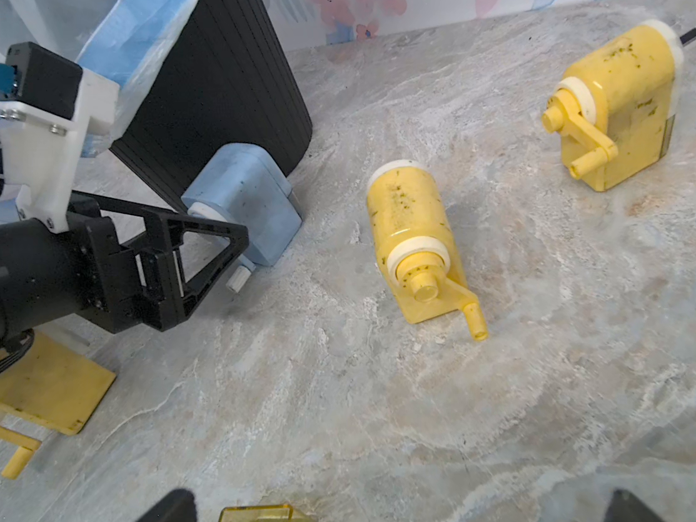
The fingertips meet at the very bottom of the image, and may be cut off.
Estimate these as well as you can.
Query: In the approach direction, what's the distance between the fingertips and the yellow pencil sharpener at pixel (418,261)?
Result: 14.2 cm.
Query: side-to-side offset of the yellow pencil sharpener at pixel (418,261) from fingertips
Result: Right 0.4 cm.
